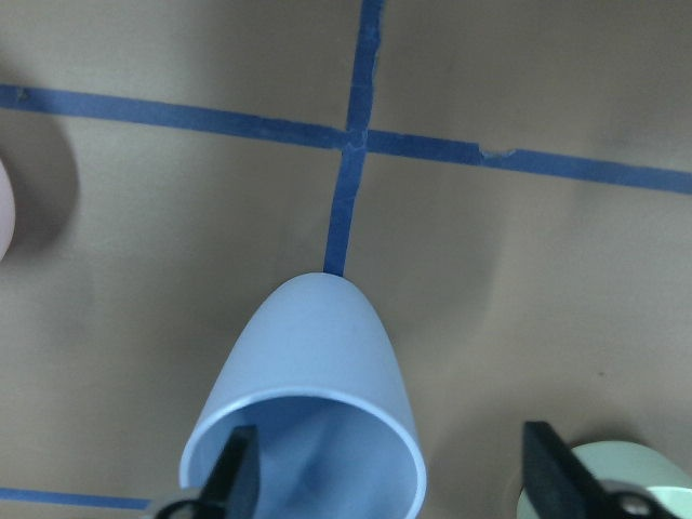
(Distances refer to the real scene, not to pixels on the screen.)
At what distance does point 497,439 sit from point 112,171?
0.245 m

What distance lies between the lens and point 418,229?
0.233 metres

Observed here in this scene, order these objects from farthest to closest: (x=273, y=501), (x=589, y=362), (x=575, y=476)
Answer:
(x=589, y=362), (x=273, y=501), (x=575, y=476)

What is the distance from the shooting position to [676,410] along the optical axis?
0.281 meters

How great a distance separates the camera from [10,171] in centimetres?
21.7

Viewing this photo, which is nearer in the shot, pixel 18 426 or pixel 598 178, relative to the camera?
pixel 598 178

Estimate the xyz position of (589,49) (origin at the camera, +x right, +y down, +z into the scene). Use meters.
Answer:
(0.097, -0.085, 0.201)

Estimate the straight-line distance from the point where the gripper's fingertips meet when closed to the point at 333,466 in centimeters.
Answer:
5.4

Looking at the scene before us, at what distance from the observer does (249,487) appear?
0.135 meters

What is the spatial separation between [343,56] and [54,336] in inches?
7.74

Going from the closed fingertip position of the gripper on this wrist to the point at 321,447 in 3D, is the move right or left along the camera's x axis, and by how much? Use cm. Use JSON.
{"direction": "left", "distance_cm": 2.4}

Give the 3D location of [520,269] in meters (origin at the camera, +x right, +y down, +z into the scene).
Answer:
(0.083, 0.004, 0.242)

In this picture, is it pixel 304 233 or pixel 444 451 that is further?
pixel 444 451

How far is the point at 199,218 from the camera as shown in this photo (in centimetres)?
22.8

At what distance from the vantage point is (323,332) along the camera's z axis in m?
0.181

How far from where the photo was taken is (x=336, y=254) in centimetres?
23.7

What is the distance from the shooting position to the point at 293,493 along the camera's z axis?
194mm

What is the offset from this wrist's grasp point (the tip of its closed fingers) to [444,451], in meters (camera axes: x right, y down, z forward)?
(0.043, 0.053, 0.131)

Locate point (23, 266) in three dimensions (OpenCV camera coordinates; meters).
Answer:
(-0.154, 0.002, 0.236)

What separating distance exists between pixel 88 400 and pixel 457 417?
203 mm

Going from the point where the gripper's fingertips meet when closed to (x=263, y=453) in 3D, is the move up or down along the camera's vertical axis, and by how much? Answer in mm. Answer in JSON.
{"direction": "down", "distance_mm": 21}

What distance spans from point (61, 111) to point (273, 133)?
0.088 m

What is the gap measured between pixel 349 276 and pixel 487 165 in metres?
0.081

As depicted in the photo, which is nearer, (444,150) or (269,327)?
(269,327)

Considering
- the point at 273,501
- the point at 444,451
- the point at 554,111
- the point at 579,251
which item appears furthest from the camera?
the point at 444,451

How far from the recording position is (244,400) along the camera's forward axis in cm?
14.7

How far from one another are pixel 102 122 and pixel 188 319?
9.9 cm
